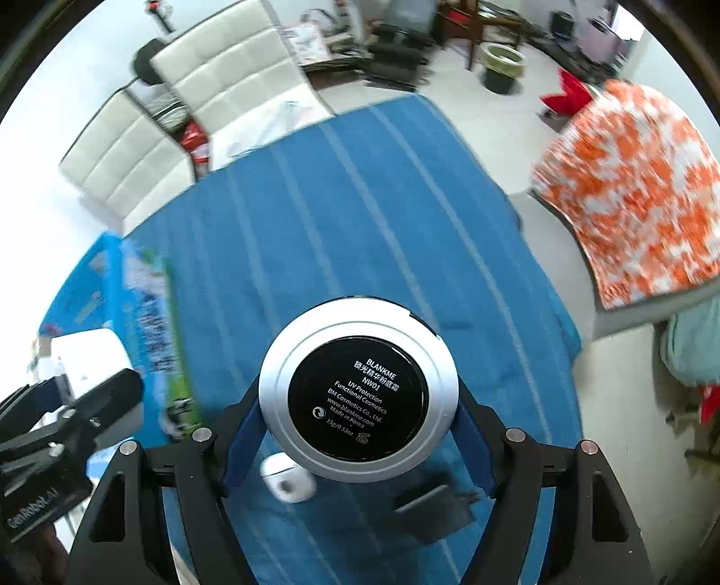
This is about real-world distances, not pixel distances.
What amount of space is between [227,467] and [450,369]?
0.258ft

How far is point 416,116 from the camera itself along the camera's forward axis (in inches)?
11.21

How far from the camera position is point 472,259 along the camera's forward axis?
24.9cm

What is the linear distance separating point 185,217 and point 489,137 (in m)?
1.316

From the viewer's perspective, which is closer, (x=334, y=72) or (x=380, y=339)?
(x=380, y=339)

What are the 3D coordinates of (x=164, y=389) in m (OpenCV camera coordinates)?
(-0.198, 0.085, 0.221)

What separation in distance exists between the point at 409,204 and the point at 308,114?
66.5 cm

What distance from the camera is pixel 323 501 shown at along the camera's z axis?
0.231 m

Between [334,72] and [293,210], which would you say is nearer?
[293,210]

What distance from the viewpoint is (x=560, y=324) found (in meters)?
0.456

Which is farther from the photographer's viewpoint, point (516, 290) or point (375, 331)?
point (516, 290)

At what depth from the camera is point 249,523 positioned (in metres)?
0.235

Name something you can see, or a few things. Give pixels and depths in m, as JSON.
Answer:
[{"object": "compact", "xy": [360, 389], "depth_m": 0.090}, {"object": "small white case", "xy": [288, 477], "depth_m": 0.225}]

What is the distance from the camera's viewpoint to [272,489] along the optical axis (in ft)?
0.730

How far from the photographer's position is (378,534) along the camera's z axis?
8.51 inches

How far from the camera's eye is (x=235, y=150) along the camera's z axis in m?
0.705

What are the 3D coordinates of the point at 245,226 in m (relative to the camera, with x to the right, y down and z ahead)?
(-0.133, -0.092, 0.292)

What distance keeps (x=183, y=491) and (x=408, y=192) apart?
11.50 inches
